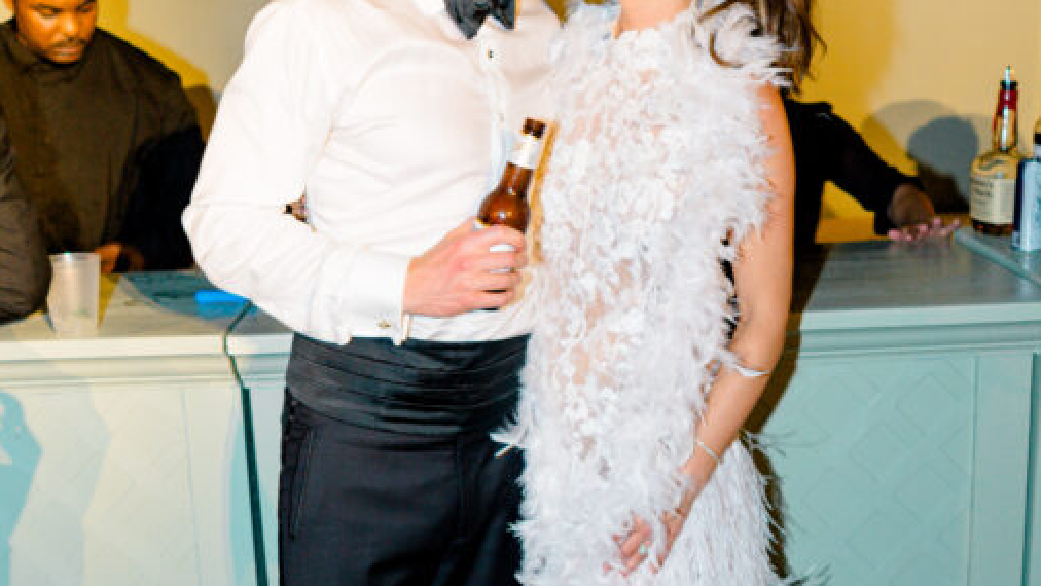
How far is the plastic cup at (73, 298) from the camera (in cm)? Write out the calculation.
Endpoints: (74, 252), (72, 335)
Actual size ≈ 12.1 cm
Size in the image = sqrt((74 - 72)^2 + (335 - 252)^2) = 83 px
Focal length ≈ 1470 px
Depth = focal length * actual size / size in the image = 1470 * 12.1 / 83 = 214.3 cm
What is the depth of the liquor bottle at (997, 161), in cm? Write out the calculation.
Endpoints: (1008, 67), (994, 235)
Actual size ≈ 30.9 cm
Size in the image = sqrt((1008 - 994)^2 + (235 - 67)^2) = 169 px
Depth = focal length * actual size / size in the image = 1470 * 30.9 / 169 = 268.8 cm
